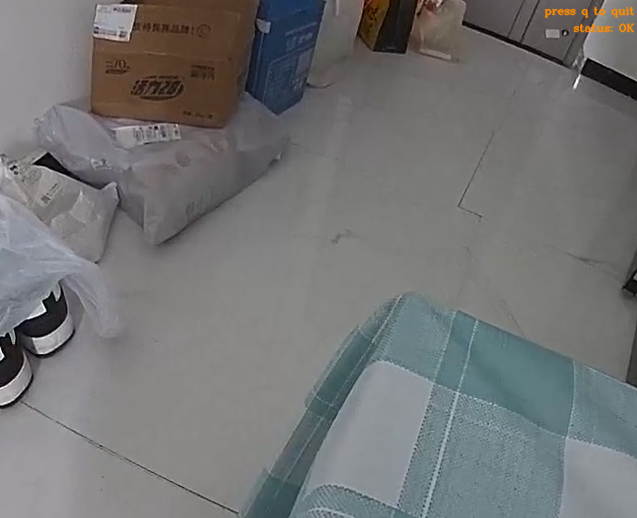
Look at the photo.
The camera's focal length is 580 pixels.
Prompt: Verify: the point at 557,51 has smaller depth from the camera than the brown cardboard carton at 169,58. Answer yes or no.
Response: no

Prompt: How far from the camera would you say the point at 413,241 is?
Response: 3 ft

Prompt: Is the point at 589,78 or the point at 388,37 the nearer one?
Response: the point at 388,37

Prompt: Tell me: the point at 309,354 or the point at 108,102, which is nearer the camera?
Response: the point at 309,354

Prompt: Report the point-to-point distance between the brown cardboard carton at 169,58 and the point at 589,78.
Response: 6 ft

